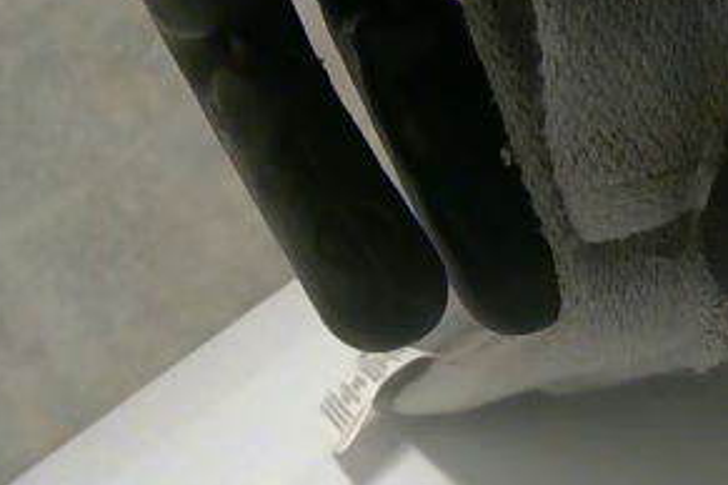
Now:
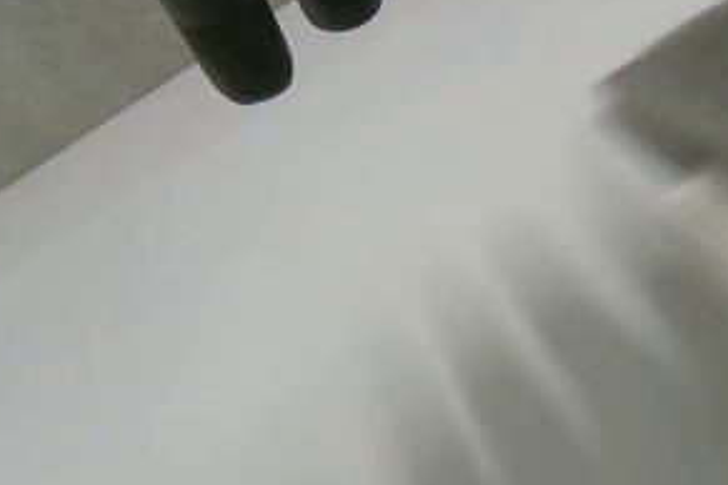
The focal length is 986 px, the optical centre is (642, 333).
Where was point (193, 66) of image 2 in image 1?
[235, 322]
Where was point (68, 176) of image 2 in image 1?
[110, 435]
